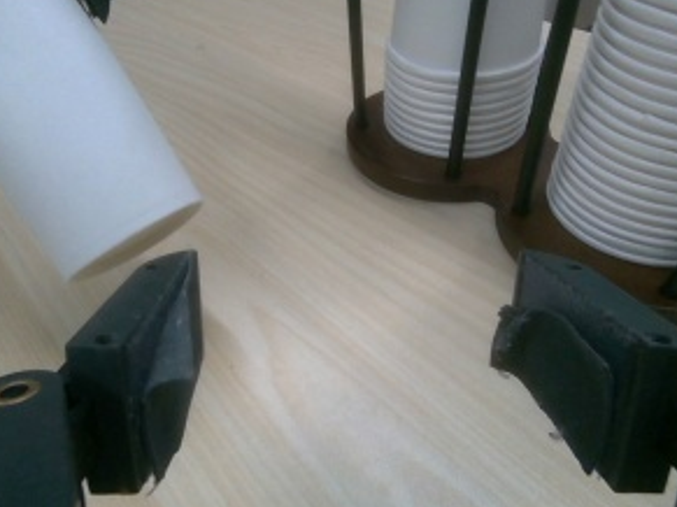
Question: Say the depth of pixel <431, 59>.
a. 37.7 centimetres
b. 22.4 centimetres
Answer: b. 22.4 centimetres

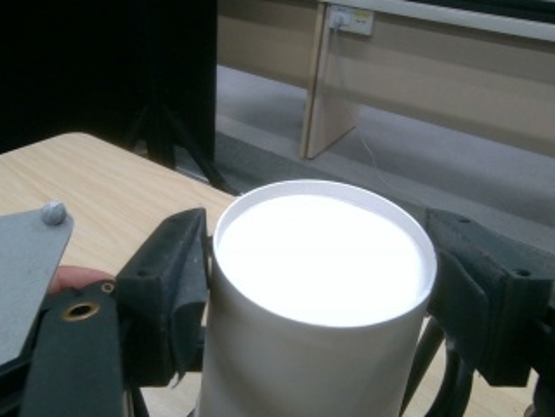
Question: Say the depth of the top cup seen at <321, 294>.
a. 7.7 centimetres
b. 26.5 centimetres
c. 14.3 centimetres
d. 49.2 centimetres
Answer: a. 7.7 centimetres

